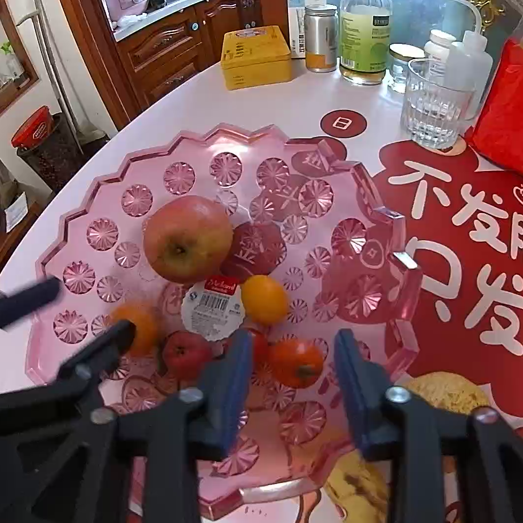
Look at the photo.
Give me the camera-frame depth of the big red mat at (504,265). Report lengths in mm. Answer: roughly 230 millimeters
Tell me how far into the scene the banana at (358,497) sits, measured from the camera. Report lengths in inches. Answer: roughly 5.1 inches
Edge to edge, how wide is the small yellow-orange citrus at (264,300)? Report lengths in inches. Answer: roughly 1.2 inches
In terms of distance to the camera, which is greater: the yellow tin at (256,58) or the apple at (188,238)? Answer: the yellow tin
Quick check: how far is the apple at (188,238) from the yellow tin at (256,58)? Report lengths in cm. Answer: roughly 31.8 centimeters
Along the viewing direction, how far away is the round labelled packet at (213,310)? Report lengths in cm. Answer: roughly 22.3 centimeters
